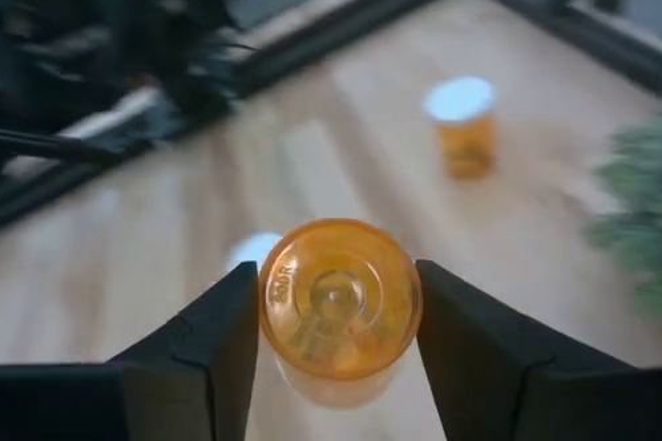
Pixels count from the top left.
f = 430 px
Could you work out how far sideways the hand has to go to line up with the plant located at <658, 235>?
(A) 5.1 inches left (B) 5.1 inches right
(B) 5.1 inches right
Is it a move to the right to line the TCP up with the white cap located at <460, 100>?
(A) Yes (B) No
(A) Yes
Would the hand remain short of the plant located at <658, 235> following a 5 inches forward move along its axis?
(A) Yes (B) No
(B) No
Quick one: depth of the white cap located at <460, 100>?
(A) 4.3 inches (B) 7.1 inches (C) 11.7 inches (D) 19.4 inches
(C) 11.7 inches
